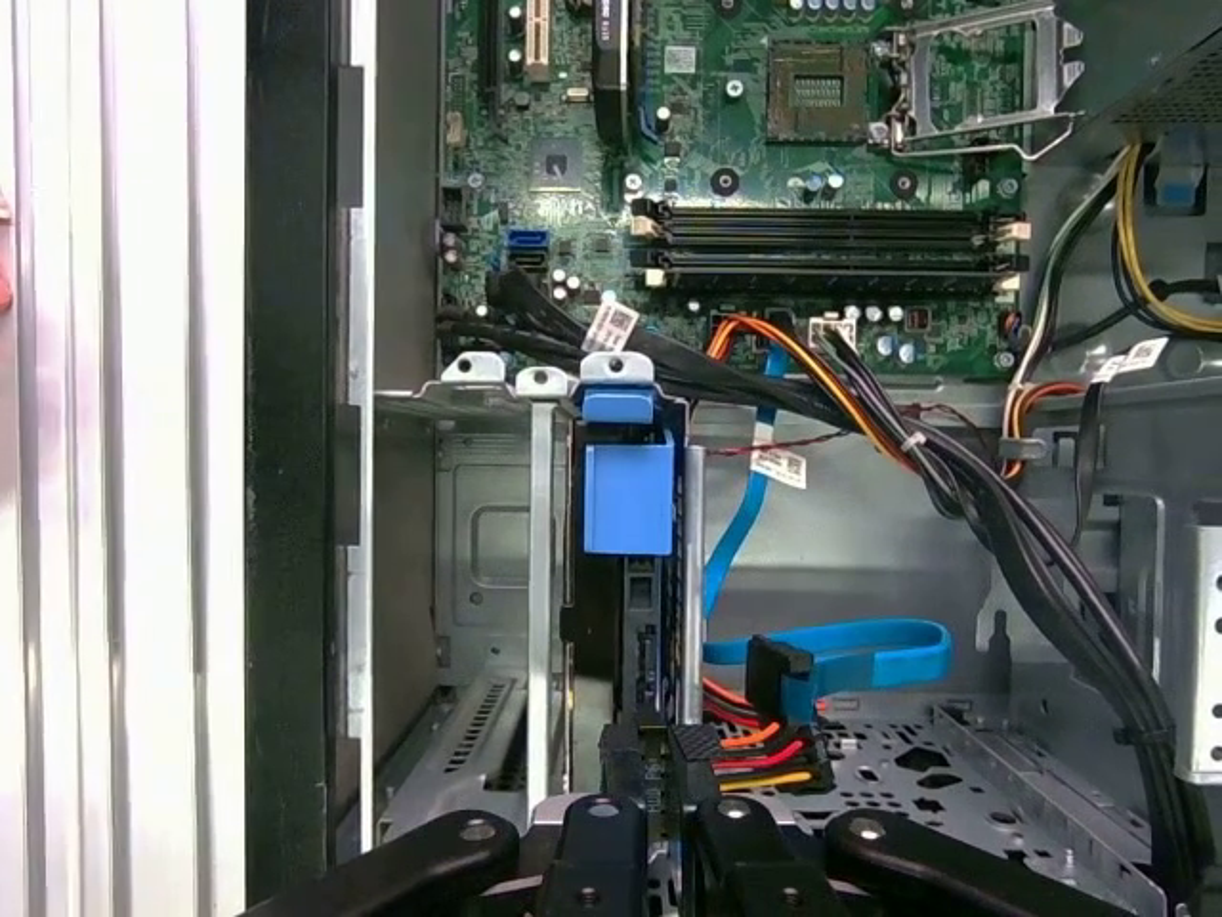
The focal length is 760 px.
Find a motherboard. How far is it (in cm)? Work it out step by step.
Pixel: (680, 161)
Edges: (444, 183), (1022, 190)
Apparent size = sqrt((1022 - 444)^2 + (190 - 183)^2) = 578 px
Real size ≈ 24.4 cm
Distance = focal length * real size / apparent size = 760 * 24.4 / 578 = 32.1 cm
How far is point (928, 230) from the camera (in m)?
0.310
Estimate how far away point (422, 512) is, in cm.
31.1
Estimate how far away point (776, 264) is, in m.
0.310
